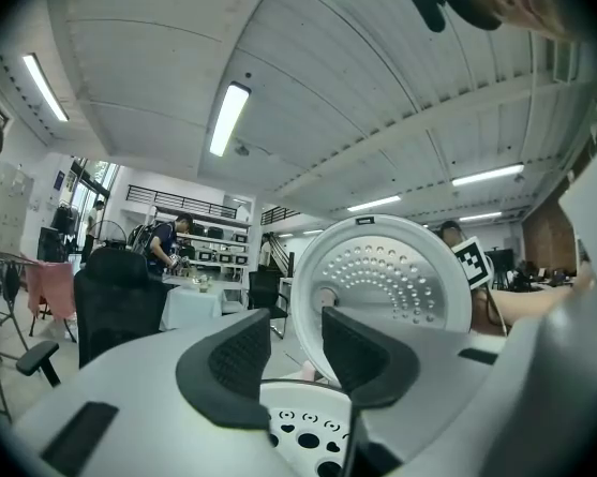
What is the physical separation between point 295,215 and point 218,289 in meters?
3.780

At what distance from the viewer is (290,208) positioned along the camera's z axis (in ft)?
13.429

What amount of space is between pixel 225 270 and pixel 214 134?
6031 millimetres

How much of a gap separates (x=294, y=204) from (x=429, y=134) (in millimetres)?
3234

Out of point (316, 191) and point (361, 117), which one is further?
point (316, 191)

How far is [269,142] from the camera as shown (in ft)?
6.907

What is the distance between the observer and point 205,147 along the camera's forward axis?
207.6cm

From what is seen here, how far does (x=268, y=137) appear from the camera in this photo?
2017mm

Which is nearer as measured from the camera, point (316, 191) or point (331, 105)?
point (331, 105)

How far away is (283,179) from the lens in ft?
10.510

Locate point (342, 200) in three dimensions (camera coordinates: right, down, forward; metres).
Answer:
(1.139, -0.972, 4.041)

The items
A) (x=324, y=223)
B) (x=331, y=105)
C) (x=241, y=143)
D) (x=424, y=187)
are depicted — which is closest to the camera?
(x=331, y=105)

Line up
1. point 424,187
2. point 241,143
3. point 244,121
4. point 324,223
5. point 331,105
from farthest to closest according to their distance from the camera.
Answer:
point 324,223 > point 424,187 > point 241,143 > point 244,121 > point 331,105

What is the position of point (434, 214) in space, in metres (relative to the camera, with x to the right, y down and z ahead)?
(4.202, -0.697, 4.098)

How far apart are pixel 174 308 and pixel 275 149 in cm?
259.2

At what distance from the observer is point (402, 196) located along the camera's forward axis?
338.5cm

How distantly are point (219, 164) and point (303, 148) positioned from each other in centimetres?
161.9

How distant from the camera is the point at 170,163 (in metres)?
2.454

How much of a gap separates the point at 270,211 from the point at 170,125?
4862mm

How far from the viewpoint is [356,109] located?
1446mm

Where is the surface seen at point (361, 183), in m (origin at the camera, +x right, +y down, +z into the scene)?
(1.299, -1.119, 3.087)

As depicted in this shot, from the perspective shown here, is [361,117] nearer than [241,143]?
Yes

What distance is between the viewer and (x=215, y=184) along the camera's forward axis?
307.4 centimetres
